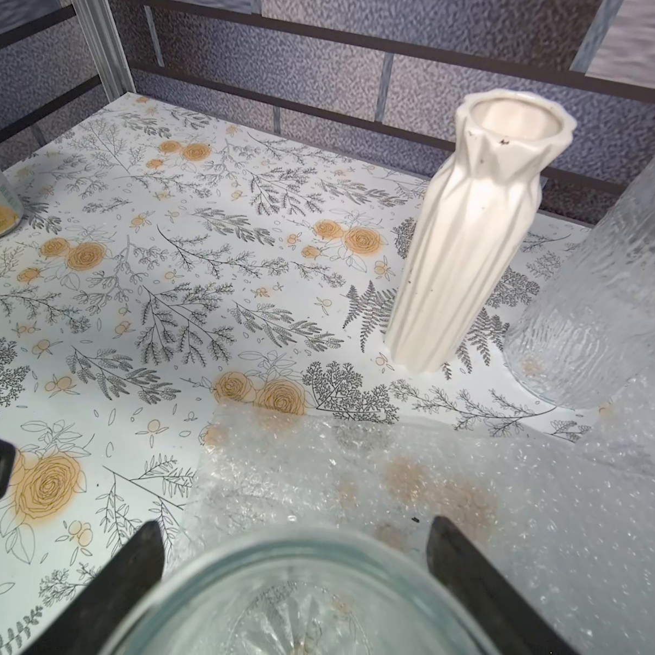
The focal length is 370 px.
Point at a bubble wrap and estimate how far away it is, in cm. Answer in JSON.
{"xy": [644, 530], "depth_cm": 23.7}
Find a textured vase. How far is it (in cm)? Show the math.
Pixel: (481, 203)
Edges: (422, 207), (514, 252)
Apparent span = sqrt((514 - 422)^2 + (252 - 207)^2) = 102 px
True span ≈ 5.6 cm
Depth = focal length * true span / apparent span = 370 * 5.6 / 102 = 20.3 cm
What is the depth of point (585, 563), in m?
0.23
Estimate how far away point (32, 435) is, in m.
0.28
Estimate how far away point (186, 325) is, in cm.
33.5
